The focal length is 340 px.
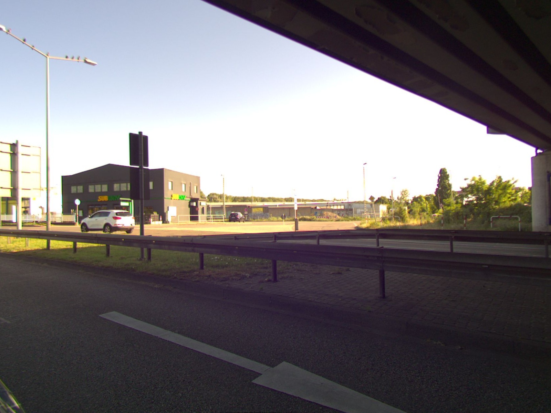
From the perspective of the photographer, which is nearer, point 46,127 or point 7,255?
point 7,255

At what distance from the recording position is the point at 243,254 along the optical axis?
6.29 m

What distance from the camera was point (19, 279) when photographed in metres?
7.61

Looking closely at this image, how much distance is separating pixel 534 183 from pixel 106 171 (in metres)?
48.0

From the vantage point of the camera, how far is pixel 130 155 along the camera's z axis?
934 centimetres

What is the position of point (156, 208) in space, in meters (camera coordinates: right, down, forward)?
(-16.32, 0.27, 46.07)

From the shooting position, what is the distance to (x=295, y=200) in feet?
72.5

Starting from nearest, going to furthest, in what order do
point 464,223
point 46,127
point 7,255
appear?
point 7,255 < point 46,127 < point 464,223

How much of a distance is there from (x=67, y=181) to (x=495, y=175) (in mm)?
61345

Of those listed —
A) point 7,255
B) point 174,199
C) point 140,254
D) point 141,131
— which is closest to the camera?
point 141,131

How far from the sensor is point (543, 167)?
20.4m

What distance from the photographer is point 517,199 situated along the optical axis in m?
46.5

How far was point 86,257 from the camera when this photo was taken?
995 centimetres

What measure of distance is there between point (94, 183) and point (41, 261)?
144 ft

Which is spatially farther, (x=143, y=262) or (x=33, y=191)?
(x=33, y=191)

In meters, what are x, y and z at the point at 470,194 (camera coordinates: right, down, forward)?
(27.69, -1.71, 50.31)

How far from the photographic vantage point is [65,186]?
50.3 meters

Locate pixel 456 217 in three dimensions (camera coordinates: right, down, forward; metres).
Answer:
(14.68, 0.89, 28.79)

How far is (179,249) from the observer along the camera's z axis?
24.3 ft

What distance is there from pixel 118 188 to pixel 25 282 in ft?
145

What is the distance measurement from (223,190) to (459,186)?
45952mm

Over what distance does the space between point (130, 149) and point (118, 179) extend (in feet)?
139

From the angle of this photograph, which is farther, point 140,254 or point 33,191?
point 33,191
